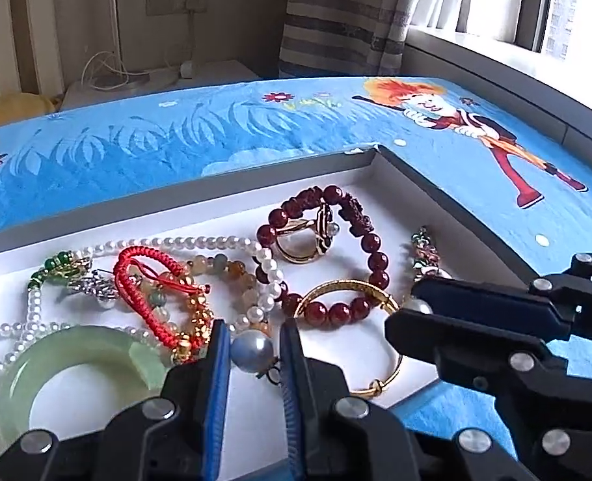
The spot at 261,337 has a depth from the camera of 4.7 inches.
Seen from the camera, the spot at 529,132 lies at a depth of 18.5 inches.
The actual distance between the spot at 261,337 and the spot at 80,153 is close to 11.4 inches.
Of the pair the spot at 200,64 and the spot at 172,222, the one farther out is the spot at 200,64.
